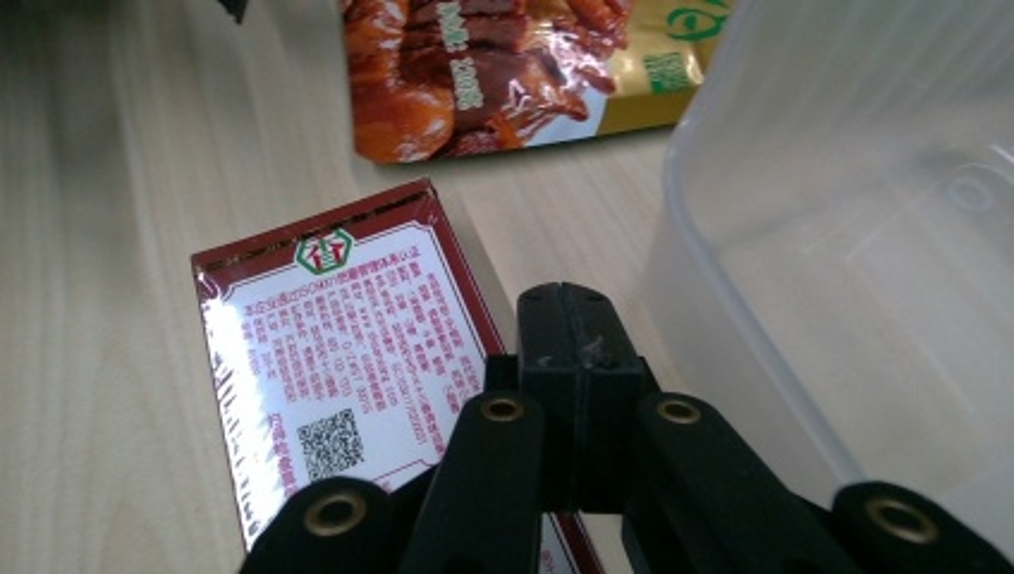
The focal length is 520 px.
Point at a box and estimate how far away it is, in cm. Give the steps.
Position in the image: (324, 383)
Edge pixels: (218, 401), (483, 311)
Size in the image = sqrt((483 - 218)**2 + (401 - 311)**2) = 280 px
Real size ~ 5.8 cm
Distance from the camera = focal length * real size / size in the image = 520 * 5.8 / 280 = 10.8 cm
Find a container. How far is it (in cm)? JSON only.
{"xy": [862, 226], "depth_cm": 15.1}
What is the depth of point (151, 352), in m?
0.134
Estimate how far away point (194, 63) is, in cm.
17.6
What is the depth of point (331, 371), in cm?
10.9
